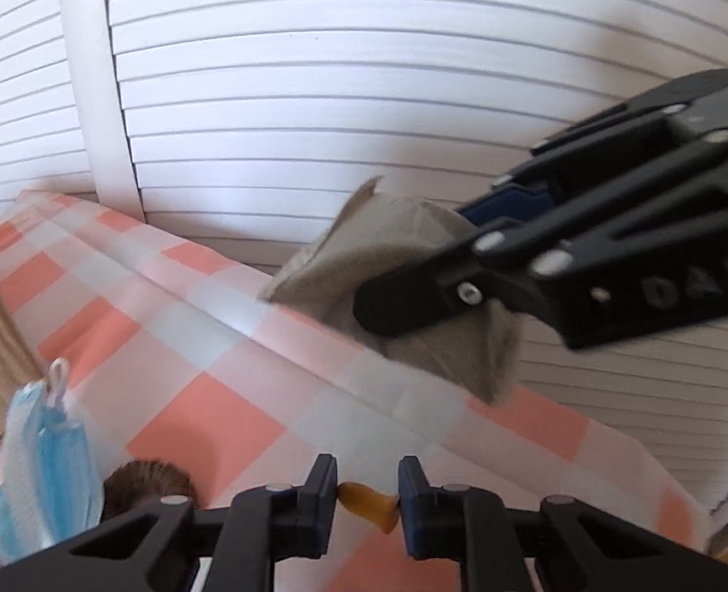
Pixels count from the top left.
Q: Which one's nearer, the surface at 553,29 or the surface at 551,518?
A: Weighing the surface at 553,29 against the surface at 551,518 for camera distance, the nearer is the surface at 551,518.
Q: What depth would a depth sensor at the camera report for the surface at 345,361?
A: The surface at 345,361 has a depth from the camera of 23.3 centimeters.
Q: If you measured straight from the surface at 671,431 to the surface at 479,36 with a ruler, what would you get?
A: The straight-line distance between the surface at 671,431 and the surface at 479,36 is 45.4 centimeters.
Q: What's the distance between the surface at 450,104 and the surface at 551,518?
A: The distance of the surface at 450,104 from the surface at 551,518 is about 28.4 centimeters.
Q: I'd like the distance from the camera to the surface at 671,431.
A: Relative to the camera, the surface at 671,431 sits at a depth of 44.7 centimeters.
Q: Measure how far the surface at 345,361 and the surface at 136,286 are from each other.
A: In the real scene, the surface at 345,361 and the surface at 136,286 are separated by 15.2 centimeters, point to point.
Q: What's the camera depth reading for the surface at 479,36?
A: The z-distance from the camera to the surface at 479,36 is 27.2 centimeters.
